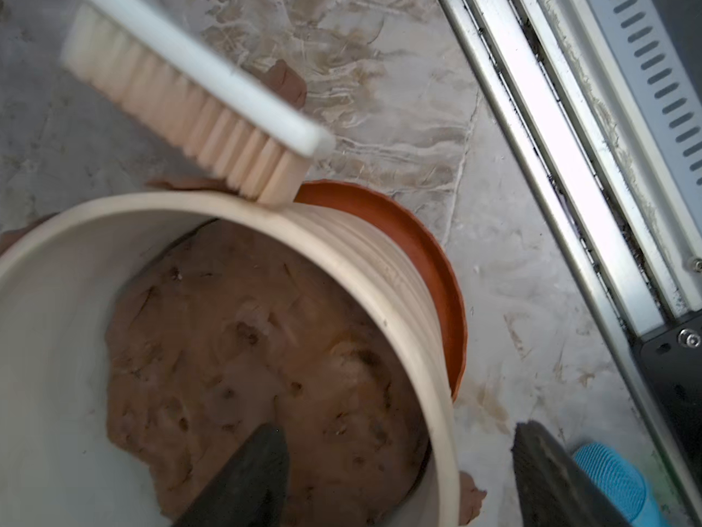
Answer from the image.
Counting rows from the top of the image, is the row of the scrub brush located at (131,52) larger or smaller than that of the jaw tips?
smaller
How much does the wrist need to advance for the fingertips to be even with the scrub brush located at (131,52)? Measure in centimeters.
~5.8 cm
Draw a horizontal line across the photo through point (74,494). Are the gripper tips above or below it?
above
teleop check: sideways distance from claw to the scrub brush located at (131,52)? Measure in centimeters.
left: 8.1 cm
